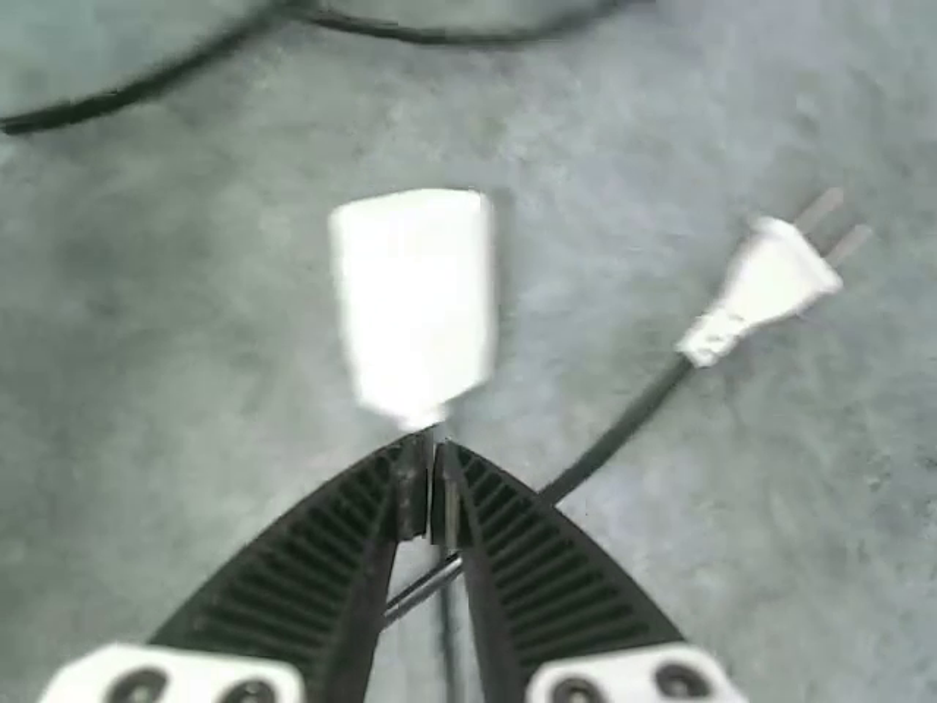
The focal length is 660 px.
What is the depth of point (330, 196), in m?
0.183
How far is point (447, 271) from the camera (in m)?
0.176
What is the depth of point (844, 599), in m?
0.225
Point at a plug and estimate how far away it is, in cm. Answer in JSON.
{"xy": [779, 274], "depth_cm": 18.4}
